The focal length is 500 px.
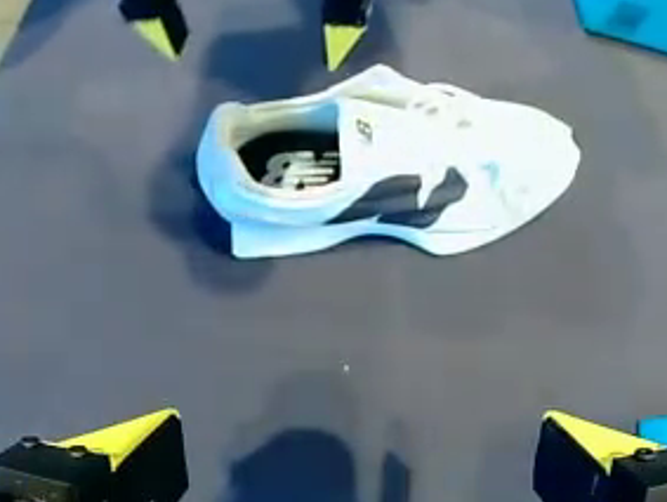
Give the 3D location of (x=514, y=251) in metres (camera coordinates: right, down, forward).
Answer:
(0.146, 0.000, 0.383)

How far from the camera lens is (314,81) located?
425mm

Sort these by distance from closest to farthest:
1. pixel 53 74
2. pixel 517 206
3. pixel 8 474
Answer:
pixel 8 474 < pixel 517 206 < pixel 53 74

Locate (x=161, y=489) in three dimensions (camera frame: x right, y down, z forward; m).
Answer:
(-0.038, 0.051, 0.094)

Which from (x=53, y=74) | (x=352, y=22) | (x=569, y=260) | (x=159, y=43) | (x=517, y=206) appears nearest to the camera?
(x=352, y=22)

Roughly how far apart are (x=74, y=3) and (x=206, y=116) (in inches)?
9.77

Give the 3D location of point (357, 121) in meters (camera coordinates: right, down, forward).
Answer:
(0.014, -0.080, 0.299)

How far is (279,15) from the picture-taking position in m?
0.449

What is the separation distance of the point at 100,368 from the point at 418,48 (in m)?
0.397

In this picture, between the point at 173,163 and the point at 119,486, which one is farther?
the point at 173,163

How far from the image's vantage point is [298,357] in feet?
1.164

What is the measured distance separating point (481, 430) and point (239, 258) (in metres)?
0.225

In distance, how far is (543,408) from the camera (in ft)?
1.134

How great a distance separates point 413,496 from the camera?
0.326 metres

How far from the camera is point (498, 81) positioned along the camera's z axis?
43.3 centimetres

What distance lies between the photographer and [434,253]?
380 millimetres

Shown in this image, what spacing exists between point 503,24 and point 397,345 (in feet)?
1.129

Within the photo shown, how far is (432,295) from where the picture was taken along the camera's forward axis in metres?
0.371

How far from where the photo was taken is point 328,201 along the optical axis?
0.305 m

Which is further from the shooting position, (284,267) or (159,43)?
(284,267)

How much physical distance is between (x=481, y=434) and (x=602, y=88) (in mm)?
361

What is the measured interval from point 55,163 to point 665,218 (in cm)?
57.2

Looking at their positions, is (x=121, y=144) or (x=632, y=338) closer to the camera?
(x=632, y=338)
